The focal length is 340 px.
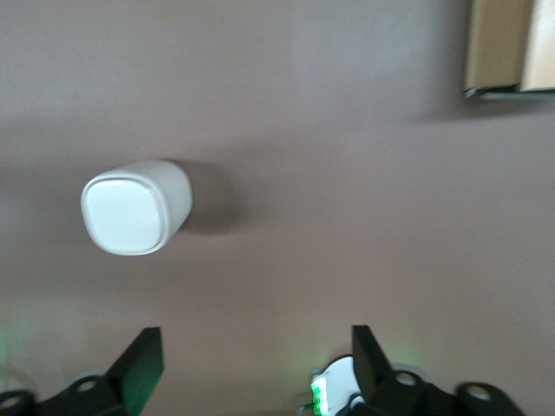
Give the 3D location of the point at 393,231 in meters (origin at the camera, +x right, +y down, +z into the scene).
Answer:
(0.206, 0.043, 0.615)

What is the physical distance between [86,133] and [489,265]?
0.78 meters

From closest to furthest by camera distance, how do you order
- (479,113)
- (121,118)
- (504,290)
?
(479,113) → (121,118) → (504,290)

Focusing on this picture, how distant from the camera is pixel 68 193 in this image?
0.64 m

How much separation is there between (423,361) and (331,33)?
2.189ft

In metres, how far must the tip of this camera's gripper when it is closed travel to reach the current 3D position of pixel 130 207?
0.40

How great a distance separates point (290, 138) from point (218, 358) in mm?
514

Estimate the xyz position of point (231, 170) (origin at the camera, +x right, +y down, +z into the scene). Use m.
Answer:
(-0.088, -0.069, 0.600)

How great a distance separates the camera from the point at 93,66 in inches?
21.94

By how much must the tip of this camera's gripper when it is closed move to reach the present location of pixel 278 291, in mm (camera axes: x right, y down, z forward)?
(4, 115, 522)

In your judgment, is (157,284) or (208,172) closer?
(208,172)

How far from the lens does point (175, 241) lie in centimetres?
65.7

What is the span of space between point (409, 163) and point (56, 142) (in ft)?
2.08

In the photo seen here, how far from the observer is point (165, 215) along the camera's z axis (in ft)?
1.62

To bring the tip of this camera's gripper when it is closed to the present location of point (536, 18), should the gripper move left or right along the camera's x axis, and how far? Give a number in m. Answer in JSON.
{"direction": "right", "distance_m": 0.279}

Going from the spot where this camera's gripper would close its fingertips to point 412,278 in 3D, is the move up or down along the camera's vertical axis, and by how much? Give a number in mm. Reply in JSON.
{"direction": "down", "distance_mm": 82}

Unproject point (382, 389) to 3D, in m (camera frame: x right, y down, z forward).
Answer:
(0.028, 0.050, 0.092)

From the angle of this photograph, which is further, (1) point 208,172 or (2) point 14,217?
(2) point 14,217

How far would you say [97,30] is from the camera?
0.54 meters

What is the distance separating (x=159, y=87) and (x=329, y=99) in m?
0.29

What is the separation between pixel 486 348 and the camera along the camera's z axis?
0.68 metres

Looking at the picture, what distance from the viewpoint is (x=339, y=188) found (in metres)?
0.59

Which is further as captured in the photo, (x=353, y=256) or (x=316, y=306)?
(x=316, y=306)

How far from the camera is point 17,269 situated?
71.2 cm

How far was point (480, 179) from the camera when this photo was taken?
0.57m

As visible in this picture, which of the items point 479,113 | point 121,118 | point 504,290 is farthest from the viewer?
point 504,290

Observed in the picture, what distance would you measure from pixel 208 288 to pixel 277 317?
0.15m
